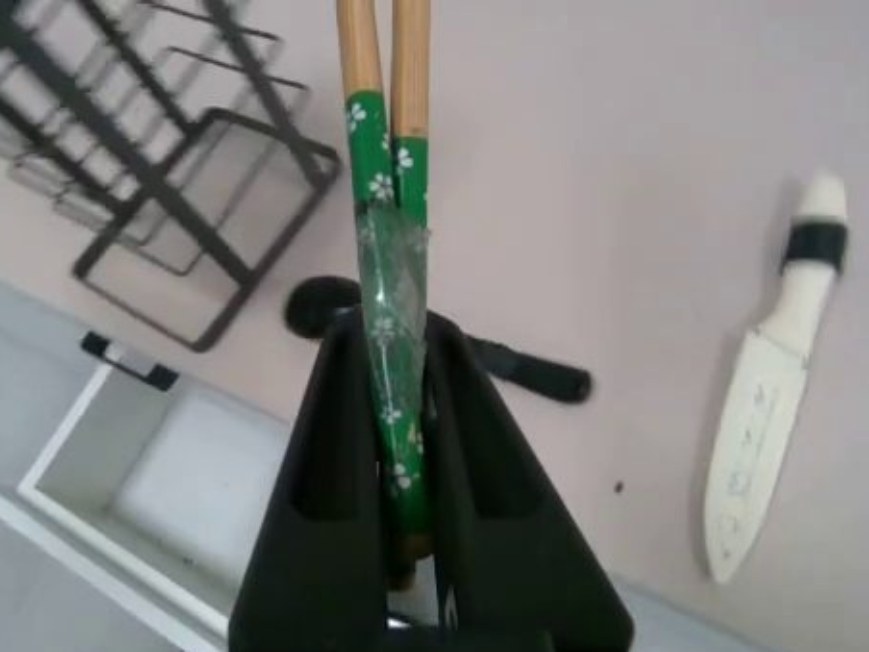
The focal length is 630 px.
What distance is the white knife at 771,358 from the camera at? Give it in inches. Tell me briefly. Looking through the camera, the white knife at 771,358 is about 10.3 in away.
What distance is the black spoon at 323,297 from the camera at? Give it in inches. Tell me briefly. Looking through the camera, the black spoon at 323,297 is about 12.7 in away.
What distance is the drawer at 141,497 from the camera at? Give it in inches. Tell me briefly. Looking through the camera, the drawer at 141,497 is about 30.4 in away.
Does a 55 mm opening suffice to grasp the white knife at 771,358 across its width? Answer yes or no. yes
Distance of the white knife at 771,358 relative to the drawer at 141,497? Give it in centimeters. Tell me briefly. Straight-line distance, the drawer at 141,497 to the white knife at 771,358: 69.3 cm.
